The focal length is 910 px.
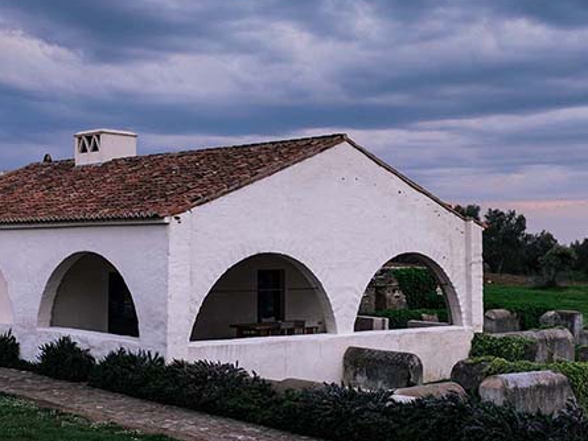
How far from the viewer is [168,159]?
70.5 feet

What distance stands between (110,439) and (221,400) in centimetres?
264

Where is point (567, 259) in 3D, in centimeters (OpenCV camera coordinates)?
(1394, 199, 4641)

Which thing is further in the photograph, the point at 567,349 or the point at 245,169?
the point at 567,349

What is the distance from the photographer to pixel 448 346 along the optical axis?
2075 cm

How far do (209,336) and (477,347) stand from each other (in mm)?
6602

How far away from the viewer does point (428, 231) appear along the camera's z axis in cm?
2060

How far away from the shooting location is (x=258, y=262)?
75.7 ft

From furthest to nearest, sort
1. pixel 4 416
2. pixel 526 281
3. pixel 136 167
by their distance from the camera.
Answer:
pixel 526 281 > pixel 136 167 > pixel 4 416

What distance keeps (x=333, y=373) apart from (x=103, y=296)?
6.55m

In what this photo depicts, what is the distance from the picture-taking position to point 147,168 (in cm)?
2096

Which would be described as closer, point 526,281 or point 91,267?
point 91,267

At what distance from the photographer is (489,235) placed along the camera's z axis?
61258 millimetres

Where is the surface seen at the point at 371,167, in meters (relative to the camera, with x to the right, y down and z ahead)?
(1.66, -1.14, 19.44)

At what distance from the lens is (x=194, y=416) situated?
1400 cm

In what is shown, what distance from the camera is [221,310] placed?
22935mm

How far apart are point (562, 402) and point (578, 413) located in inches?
137

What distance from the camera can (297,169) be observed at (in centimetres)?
1799

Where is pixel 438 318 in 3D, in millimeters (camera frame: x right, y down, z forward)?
(4841, 3307, 30659)

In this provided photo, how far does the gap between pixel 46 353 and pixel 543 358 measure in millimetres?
11004

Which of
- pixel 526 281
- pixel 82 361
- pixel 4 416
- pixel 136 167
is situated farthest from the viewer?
pixel 526 281

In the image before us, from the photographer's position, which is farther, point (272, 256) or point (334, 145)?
point (272, 256)

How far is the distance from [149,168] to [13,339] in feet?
15.7
